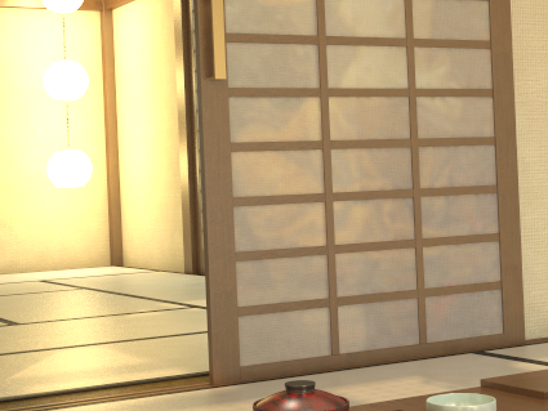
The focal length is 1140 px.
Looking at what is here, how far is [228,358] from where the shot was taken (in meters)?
3.73

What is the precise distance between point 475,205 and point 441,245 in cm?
22

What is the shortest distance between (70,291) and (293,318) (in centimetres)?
382

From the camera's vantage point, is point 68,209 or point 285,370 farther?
point 68,209

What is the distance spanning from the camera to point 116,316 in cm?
585

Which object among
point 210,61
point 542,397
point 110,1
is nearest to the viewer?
point 542,397

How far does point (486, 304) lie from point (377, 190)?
2.12ft

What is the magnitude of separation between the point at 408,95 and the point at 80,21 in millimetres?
6217

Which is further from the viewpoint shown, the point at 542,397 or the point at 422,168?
the point at 422,168

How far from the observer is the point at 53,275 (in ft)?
29.6

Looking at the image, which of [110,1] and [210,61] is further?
[110,1]

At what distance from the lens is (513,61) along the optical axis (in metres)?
4.48

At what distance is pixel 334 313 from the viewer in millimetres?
3938

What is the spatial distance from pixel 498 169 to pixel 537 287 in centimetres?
55

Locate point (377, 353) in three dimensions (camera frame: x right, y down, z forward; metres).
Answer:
(0.36, 0.52, 4.02)

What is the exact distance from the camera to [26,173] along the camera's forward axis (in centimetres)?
957

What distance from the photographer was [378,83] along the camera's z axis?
4042 mm

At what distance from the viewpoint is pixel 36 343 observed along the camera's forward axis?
491 centimetres

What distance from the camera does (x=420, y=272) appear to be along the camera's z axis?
4.12 metres

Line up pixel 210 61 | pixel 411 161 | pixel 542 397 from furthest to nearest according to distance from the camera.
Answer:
pixel 411 161
pixel 210 61
pixel 542 397

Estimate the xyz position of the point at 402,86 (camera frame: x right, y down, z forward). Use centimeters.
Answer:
(46, -43, 410)

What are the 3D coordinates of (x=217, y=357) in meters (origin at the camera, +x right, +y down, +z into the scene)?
(-0.18, 0.49, 3.71)

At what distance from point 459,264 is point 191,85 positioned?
466cm
